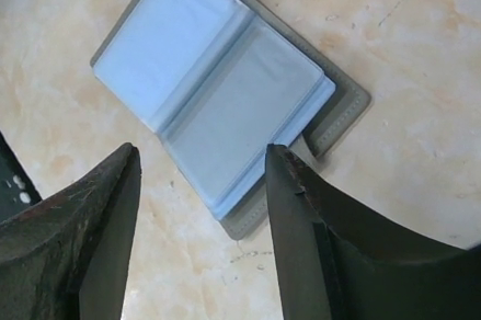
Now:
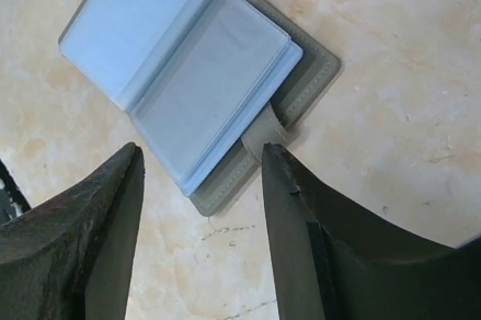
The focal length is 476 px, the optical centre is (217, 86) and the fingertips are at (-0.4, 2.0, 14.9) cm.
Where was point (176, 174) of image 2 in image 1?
[208, 198]
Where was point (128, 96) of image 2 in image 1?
[160, 119]
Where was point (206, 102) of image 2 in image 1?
[239, 129]
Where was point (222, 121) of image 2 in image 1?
[255, 149]
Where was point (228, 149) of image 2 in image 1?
[260, 176]
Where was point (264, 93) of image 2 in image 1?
[297, 124]
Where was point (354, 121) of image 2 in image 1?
[383, 154]
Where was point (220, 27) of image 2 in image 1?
[254, 58]
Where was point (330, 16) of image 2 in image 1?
[361, 52]
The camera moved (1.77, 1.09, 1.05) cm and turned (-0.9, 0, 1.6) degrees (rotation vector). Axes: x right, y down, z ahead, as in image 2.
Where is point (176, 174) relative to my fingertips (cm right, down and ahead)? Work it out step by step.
Same point in image 1: (208, 198)
Lens distortion: small
Corrected for the turn = (208, 198) rotated by (0.9, 0, -1.6) degrees = (211, 190)
Disparity in x = 211 − 176 = 35 px
Pixels from centre = 211 − 217 = -6 px
Depth = (focal length × move right − pixels from centre × move ahead) ÷ disparity = (476 × 1.77 − (-6) × 1.05) ÷ 35 = (842.52 − (-6.3)) ÷ 35 = 848.82 ÷ 35 = 24.3 cm
Right of the camera = (x − centre x) × depth ÷ focal length = (176 − 217) × 24.3 ÷ 476 = -2.1 cm
Down from the camera = (y − centre y) × depth ÷ focal length = (174 − 86) × 24.3 ÷ 476 = 4.5 cm
Offset = (right, down, depth) − fingertips = (-2.1, 4.5, 24.3) − (-0.4, 2.0, 14.9) = (-1.7, 2.5, 9.4) cm
Would closing now pinch that exact spot? no
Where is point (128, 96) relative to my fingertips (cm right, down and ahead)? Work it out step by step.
Same point in image 1: (160, 119)
Lens distortion: small
Corrected for the turn = (160, 119) rotated by (0.9, 0, -1.6) degrees = (161, 113)
Disparity in x = 161 − 128 = 33 px
Pixels from centre = 161 − 217 = -56 px
Depth = (focal length × move right − pixels from centre × move ahead) ÷ disparity = (476 × 1.77 − (-56) × 1.05) ÷ 33 = (842.52 − (-58.8)) ÷ 33 = 901.32 ÷ 33 = 27.3 cm
Right of the camera = (x − centre x) × depth ÷ focal length = (128 − 217) × 27.3 ÷ 476 = -5.1 cm
Down from the camera = (y − centre y) × depth ÷ focal length = (96 − 86) × 27.3 ÷ 476 = 0.6 cm
Offset = (right, down, depth) − fingertips = (-5.1, 0.6, 27.3) − (-0.4, 2.0, 14.9) = (-4.7, -1.4, 12.4) cm
Would closing now pinch that exact spot? no
